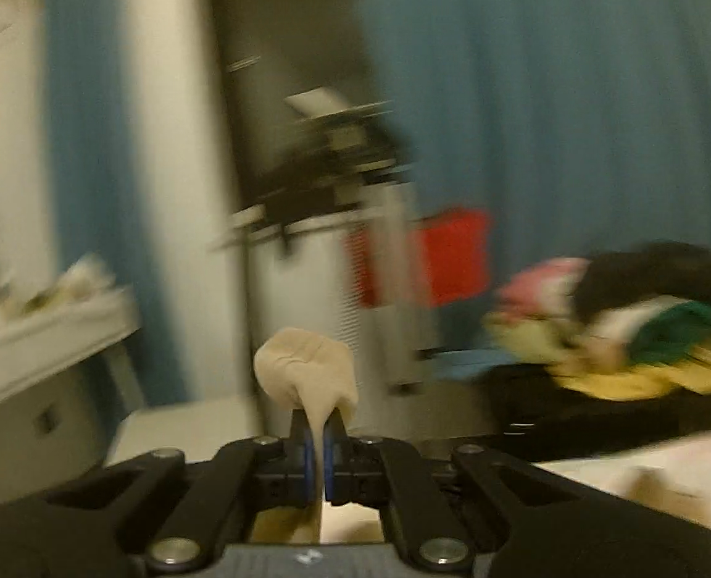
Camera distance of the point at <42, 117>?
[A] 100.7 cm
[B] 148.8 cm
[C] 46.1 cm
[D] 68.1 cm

B

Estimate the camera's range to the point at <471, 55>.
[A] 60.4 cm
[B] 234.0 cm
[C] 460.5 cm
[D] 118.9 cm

D

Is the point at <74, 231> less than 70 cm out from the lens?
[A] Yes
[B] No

B

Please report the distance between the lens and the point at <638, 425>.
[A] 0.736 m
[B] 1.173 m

A

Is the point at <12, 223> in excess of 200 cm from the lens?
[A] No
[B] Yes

A

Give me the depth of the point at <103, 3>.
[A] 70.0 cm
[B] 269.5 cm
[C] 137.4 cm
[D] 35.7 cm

C

